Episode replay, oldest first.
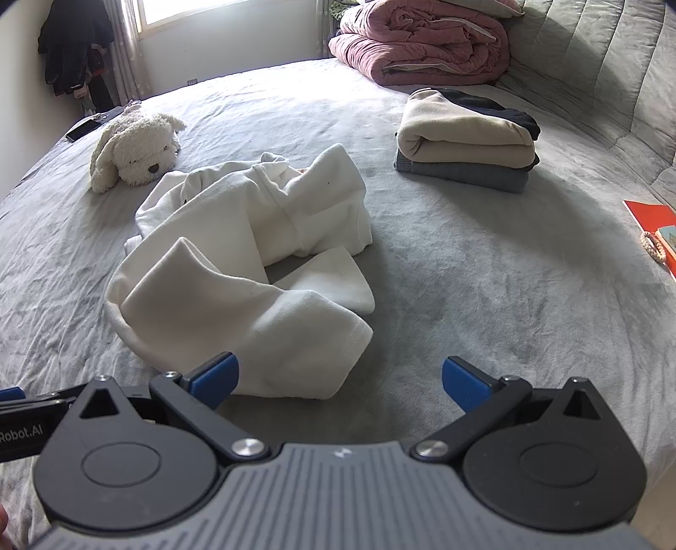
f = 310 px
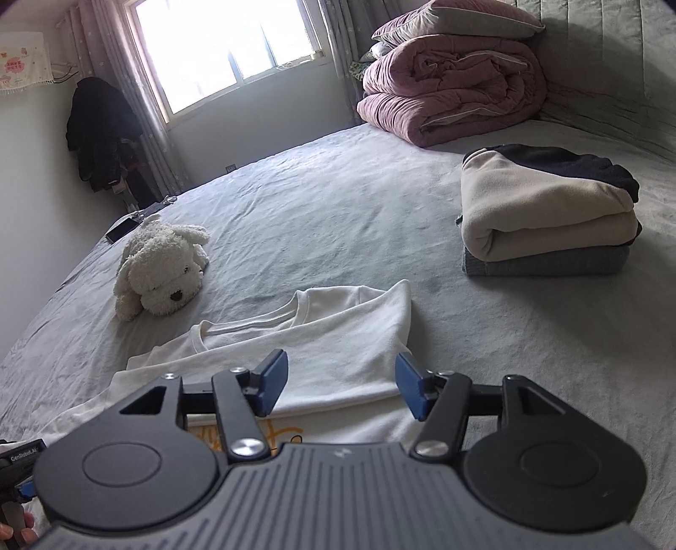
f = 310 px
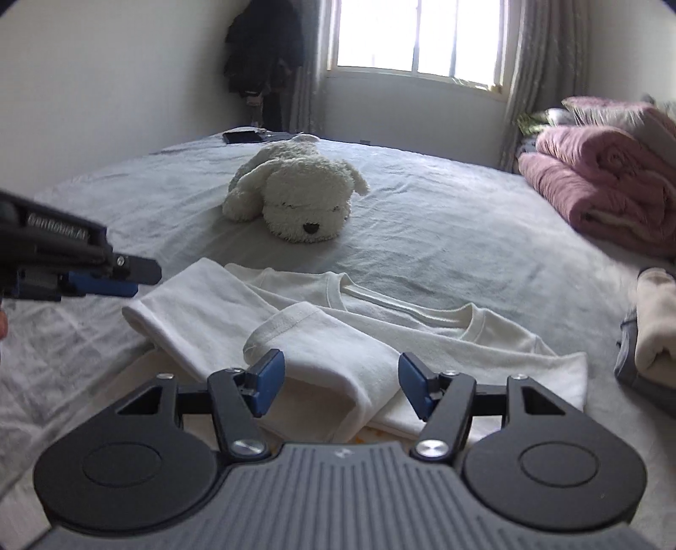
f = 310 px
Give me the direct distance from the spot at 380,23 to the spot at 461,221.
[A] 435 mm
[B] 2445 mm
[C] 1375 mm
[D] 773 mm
[B] 2445 mm
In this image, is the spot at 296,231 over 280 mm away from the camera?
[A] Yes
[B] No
[A] Yes
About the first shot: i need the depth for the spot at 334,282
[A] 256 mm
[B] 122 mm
[A] 256 mm
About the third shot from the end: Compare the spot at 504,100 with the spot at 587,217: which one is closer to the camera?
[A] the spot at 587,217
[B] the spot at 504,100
[A] the spot at 587,217
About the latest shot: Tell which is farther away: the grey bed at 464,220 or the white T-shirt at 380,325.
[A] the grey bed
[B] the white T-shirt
[A] the grey bed
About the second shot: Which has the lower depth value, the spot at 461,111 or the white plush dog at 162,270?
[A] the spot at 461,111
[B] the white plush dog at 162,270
[B] the white plush dog at 162,270
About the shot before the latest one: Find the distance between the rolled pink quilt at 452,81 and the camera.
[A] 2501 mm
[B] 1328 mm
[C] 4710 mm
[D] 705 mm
[D] 705 mm
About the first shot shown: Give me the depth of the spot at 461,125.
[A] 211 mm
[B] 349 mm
[B] 349 mm
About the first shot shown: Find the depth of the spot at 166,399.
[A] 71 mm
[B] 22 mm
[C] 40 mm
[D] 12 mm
[A] 71 mm
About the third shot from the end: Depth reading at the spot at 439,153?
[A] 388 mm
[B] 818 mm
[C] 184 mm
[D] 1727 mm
[A] 388 mm
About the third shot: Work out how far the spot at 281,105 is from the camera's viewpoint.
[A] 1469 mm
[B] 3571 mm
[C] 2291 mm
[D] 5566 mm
[C] 2291 mm
